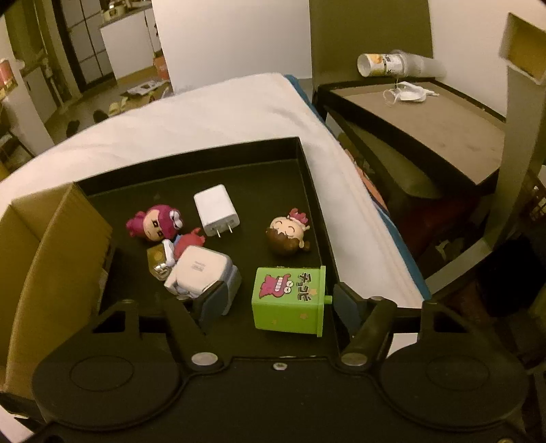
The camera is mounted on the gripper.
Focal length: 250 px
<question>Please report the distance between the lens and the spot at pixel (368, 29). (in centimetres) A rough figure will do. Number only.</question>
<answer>50</answer>
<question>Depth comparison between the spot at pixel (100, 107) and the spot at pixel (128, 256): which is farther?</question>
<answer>spot at pixel (100, 107)</answer>
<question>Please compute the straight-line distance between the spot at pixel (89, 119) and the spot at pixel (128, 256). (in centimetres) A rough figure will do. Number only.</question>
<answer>214</answer>
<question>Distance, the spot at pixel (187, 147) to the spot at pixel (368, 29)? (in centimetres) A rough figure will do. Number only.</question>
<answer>56</answer>
